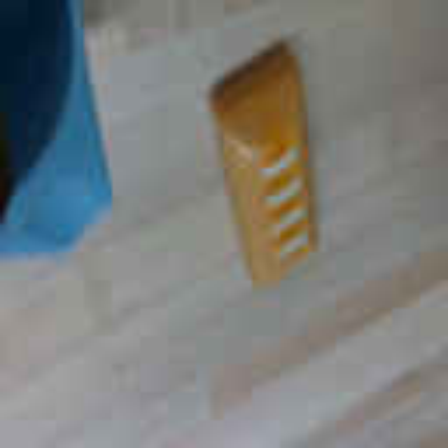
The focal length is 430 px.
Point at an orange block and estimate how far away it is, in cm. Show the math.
Location: (260, 110)
Edge pixels: (228, 173), (307, 160)
Size in pixels = sqrt((307 - 228)^2 + (173 - 160)^2) = 80 px
Real size: about 4.4 cm
Distance = focal length * real size / size in pixels = 430 * 4.4 / 80 = 23.7 cm
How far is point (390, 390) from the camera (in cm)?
41.0
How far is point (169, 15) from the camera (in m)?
0.204
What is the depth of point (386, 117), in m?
0.278
